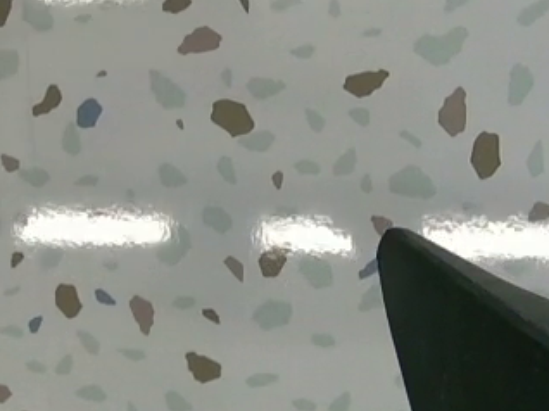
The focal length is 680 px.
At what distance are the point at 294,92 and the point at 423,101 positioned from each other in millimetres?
56

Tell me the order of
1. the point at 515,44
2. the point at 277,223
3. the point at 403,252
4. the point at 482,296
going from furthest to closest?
the point at 277,223 > the point at 515,44 > the point at 403,252 > the point at 482,296

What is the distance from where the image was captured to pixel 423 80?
30.1 cm

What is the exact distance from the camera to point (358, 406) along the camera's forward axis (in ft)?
1.113

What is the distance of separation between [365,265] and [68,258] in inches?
5.81

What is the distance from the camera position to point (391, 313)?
14.9cm

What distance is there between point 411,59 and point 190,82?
0.099 meters

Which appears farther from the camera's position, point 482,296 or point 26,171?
point 26,171

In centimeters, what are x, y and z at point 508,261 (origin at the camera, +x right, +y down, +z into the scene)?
(10.2, 2.4, 31.6)

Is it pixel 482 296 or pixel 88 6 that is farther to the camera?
pixel 88 6

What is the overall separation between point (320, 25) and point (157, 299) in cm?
15.4

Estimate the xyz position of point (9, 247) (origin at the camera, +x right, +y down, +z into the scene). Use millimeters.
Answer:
(-139, 22, 344)

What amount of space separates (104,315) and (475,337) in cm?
26.9

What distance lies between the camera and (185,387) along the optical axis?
34.9cm

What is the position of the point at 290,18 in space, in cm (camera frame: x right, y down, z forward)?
(0.7, -8.3, 30.1)

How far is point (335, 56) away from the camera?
302 mm

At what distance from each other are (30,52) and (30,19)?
0.016 meters

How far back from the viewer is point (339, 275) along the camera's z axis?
326mm

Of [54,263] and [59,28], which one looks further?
[54,263]

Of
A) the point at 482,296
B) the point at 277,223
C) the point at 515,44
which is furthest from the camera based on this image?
the point at 277,223

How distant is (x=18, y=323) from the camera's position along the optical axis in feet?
1.160

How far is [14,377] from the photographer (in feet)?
1.187

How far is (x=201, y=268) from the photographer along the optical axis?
1.092ft
